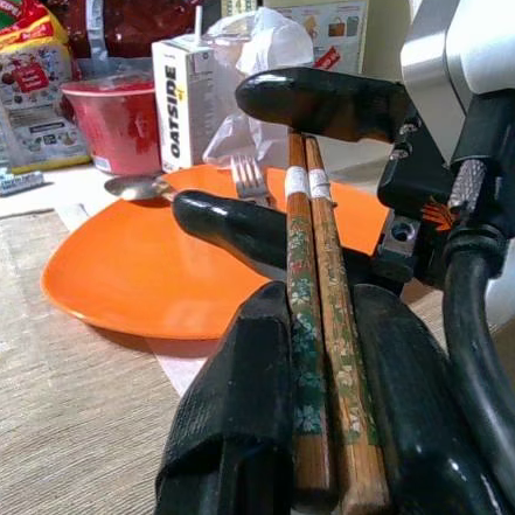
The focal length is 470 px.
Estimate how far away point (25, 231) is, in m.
0.37
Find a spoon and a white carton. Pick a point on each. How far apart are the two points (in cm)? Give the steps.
Spoon: at (147, 187), depth ≈ 39.9 cm
White carton: at (183, 64), depth ≈ 39.1 cm
Difference in the image plane ≈ 10.6 cm
Depth difference = 39.9 − 39.1 = 0.8 cm
Total distance = √(difference in the image plane² + depth difference²) = √(10.6² + 0.8²) = 10.6 cm
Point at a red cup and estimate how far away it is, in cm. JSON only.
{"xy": [116, 106], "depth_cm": 43.4}
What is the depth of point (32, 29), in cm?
46.6
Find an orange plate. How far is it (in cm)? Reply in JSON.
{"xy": [129, 275], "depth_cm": 29.5}
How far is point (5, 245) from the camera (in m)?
0.35
